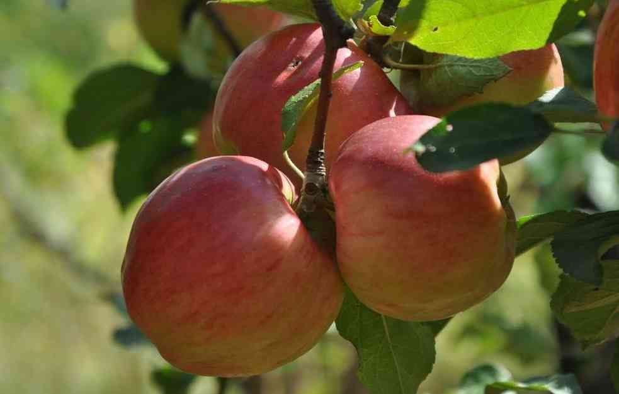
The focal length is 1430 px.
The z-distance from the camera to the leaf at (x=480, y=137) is 46.1 cm.
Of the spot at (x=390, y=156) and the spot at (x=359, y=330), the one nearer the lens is the spot at (x=390, y=156).
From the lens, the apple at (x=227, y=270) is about 50.4 cm away.
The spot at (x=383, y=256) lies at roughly 50.1 cm from the camera.
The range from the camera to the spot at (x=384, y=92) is 55.9 cm.
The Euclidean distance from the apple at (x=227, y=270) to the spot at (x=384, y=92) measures 10.4 cm.
